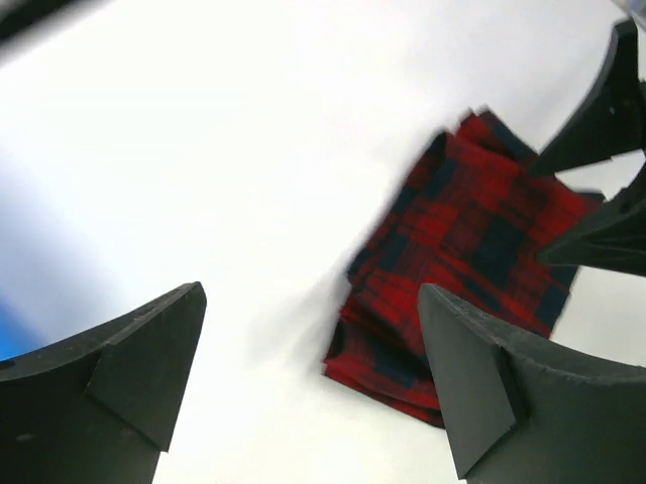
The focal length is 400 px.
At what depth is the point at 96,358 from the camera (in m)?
0.082

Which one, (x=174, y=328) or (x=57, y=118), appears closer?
(x=174, y=328)

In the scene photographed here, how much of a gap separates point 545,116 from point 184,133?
410 millimetres

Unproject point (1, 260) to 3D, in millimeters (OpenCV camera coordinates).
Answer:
(-287, 11, 346)

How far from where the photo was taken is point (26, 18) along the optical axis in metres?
0.399

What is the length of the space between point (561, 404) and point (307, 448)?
331 millimetres

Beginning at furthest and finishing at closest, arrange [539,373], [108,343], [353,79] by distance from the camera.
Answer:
[353,79], [108,343], [539,373]

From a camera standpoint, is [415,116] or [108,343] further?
[415,116]

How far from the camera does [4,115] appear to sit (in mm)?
373

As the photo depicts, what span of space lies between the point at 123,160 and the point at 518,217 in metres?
0.391

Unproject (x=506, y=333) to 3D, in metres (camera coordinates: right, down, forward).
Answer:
(0.043, 0.020, 0.093)

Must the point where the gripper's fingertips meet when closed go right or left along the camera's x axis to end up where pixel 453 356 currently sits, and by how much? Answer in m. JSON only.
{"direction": "right", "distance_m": 0.042}

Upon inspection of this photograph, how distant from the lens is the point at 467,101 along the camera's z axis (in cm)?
45.2

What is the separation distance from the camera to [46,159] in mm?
370

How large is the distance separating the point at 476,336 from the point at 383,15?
1.539ft

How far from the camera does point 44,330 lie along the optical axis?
33.8 cm

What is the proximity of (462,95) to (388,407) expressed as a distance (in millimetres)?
351

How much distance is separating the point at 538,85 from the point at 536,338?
1.591 ft

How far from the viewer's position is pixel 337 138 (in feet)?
1.370

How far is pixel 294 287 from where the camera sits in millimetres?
378

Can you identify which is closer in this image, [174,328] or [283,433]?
[174,328]

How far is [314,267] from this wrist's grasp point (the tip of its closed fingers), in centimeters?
23.5

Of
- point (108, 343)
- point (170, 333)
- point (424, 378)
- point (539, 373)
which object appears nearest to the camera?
point (539, 373)

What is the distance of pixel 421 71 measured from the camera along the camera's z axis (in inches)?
17.75

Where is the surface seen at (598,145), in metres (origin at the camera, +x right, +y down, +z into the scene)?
(0.208, -0.078, 0.299)

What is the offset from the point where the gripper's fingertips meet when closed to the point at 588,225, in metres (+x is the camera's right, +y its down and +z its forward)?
(0.169, -0.030, 0.093)

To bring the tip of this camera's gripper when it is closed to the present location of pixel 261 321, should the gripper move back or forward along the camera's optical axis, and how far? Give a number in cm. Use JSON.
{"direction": "forward", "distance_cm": 21.7}
